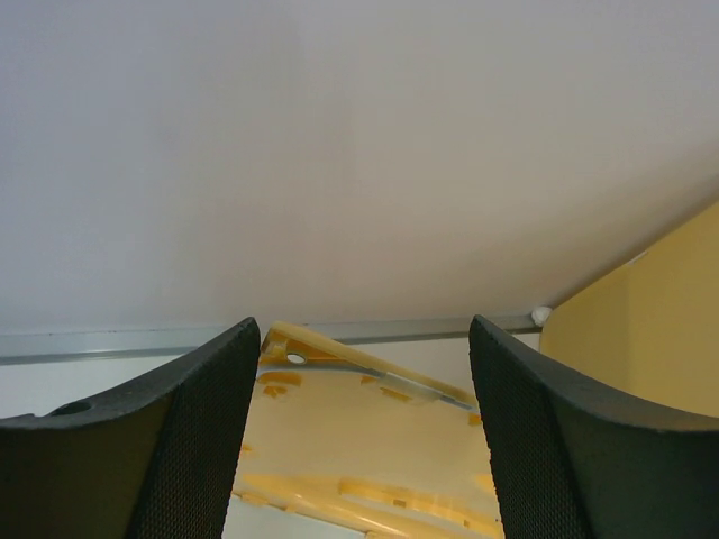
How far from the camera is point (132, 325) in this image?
443mm

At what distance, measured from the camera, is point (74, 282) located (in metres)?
0.362

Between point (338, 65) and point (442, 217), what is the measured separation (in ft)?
0.606

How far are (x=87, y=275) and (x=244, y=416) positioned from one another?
0.984 feet

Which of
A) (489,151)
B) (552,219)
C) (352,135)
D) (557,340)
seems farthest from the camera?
(557,340)

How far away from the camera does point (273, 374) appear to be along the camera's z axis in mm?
157

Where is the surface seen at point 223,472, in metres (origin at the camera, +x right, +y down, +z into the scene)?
(-0.037, 0.051, 0.112)

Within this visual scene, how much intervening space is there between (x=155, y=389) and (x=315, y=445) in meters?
0.158

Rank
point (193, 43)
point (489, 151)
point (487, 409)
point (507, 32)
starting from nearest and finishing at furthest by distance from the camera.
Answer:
1. point (487, 409)
2. point (193, 43)
3. point (507, 32)
4. point (489, 151)

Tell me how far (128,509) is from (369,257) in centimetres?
36.2

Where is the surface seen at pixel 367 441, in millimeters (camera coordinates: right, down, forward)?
(1, 79, 204)

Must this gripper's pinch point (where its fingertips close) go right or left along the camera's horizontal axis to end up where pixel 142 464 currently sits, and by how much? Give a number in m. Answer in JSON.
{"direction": "left", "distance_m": 0.036}

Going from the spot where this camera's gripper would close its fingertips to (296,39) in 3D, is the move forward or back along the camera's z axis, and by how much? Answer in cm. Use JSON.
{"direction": "forward", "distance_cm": 7.5}

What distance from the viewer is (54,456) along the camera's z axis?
5.3 centimetres

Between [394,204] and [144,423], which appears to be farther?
[394,204]

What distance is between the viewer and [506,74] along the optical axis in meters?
0.271

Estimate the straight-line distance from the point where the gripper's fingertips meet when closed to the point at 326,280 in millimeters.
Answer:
300

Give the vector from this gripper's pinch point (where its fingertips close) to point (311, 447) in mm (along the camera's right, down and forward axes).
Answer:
(-27, 76, 87)

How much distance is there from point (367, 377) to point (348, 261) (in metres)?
0.285

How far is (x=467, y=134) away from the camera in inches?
12.16

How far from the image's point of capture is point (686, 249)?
47.4cm

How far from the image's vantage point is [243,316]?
1.566 feet

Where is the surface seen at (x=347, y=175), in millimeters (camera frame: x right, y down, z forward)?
(-13, -70, 321)

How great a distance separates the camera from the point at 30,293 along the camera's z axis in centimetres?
36.3

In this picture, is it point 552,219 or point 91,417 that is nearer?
point 91,417

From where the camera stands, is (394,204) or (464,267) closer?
(394,204)

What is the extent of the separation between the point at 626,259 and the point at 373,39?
48.8 centimetres
